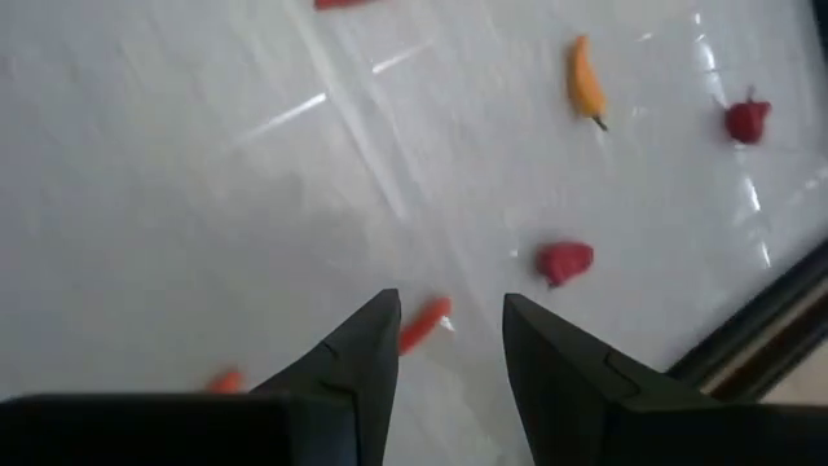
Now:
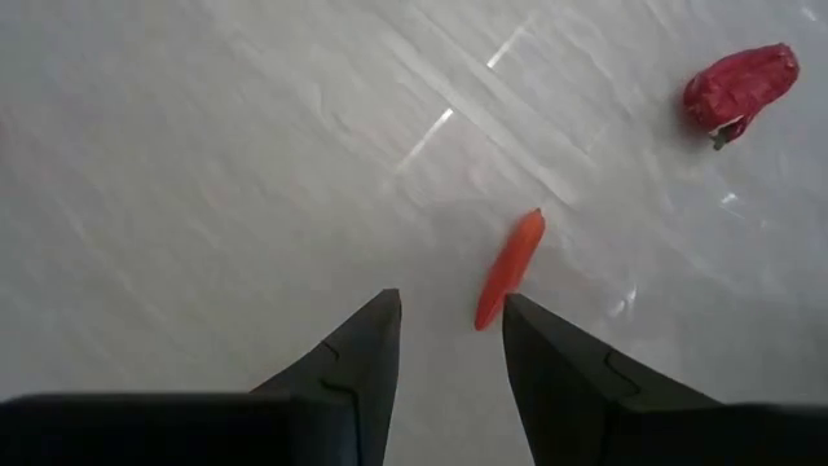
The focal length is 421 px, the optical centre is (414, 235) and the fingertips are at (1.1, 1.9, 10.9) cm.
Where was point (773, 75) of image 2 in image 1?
[582, 261]
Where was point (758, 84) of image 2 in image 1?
[575, 264]
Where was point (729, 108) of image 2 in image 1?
[559, 271]
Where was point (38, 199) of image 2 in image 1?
out of view
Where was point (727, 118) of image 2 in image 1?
[558, 276]
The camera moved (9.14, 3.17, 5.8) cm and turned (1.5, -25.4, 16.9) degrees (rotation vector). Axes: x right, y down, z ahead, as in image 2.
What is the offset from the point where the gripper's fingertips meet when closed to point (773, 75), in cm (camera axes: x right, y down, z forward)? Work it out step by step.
Match in image 1: (582, 261)
Lens distortion: small
Without the rotation = (582, 261) rotated by (-1.5, 25.4, -16.9) degrees = (867, 181)
Disparity in y = 181 - 75 = 106 px
Pixels from centre = 181 - 235 = -54 px
Depth = (focal length * move down - pixels from centre * move ahead) / disparity = (421 * 3.17 - (-54) * 5.8) / 106 = (1334.57 - (-313.2)) / 106 = 1647.77 / 106 = 15.5 cm
Right of the camera ~ 13.4 cm
Down from the camera ~ -6.0 cm
Offset = (right, down, depth) - fingertips = (13.4, -6.0, 15.5) - (1.1, 1.9, 10.9) = (12.3, -7.9, 4.6) cm
Between the fingers? no
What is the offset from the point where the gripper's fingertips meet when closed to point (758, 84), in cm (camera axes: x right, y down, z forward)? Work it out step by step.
Match in image 1: (575, 264)
Lens distortion: small
Without the rotation = (575, 264) rotated by (-1.5, 25.4, -16.9) degrees = (856, 188)
Disparity in y = 188 - 84 = 104 px
Pixels from centre = 188 - 235 = -47 px
Depth = (focal length * move down - pixels from centre * move ahead) / disparity = (421 * 3.17 - (-47) * 5.8) / 104 = (1334.57 - (-272.6)) / 104 = 1607.17 / 104 = 15.5 cm
Right of the camera ~ 12.9 cm
Down from the camera ~ -5.6 cm
Offset = (right, down, depth) - fingertips = (12.9, -5.6, 15.5) - (1.1, 1.9, 10.9) = (11.8, -7.5, 4.6) cm
Between the fingers? no
